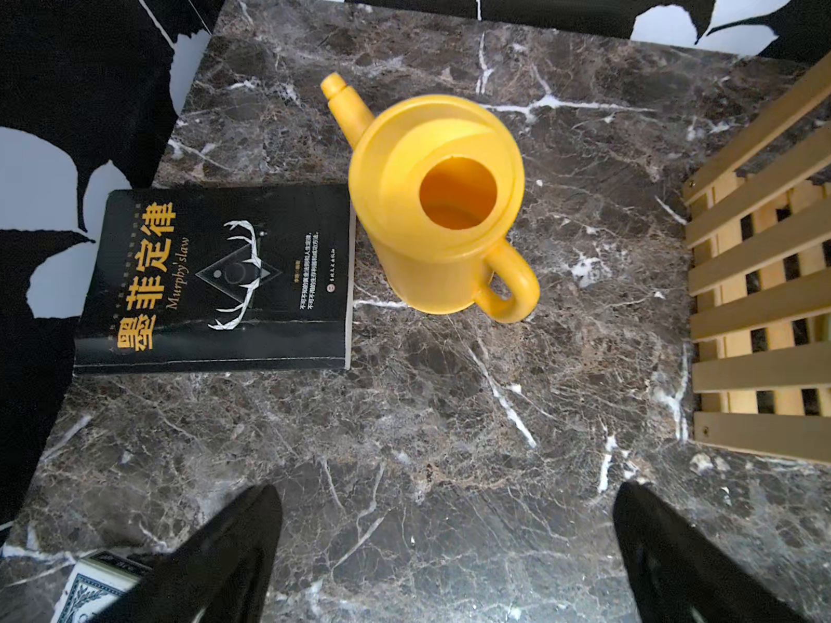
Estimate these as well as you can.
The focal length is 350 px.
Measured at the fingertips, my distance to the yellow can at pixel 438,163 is 15.3 centimeters.
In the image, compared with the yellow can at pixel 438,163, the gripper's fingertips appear lower.
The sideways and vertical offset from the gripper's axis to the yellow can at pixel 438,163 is 0.4 centimeters left and 6.5 centimeters up.
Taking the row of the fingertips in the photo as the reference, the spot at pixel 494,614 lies below it.
